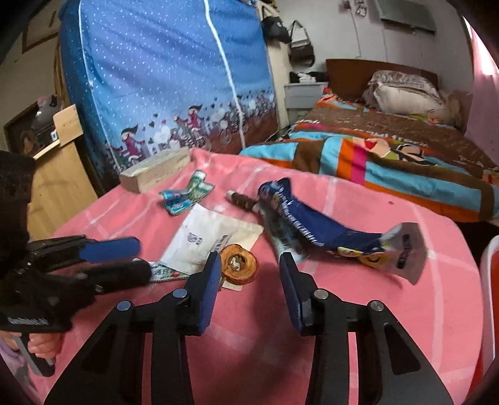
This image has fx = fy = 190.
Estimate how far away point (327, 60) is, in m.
1.567
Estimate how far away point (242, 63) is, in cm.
103.5
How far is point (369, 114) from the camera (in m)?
1.099
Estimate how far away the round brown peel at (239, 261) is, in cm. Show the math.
Actual size ≈ 2.8 cm
Endpoints: (237, 244), (242, 285)
Size in pixels = √((242 − 237)² + (285 − 244)²) = 41 px
Distance from the camera = focal length × actual size / size in pixels = 190 × 2.8 / 41 = 13.0 cm
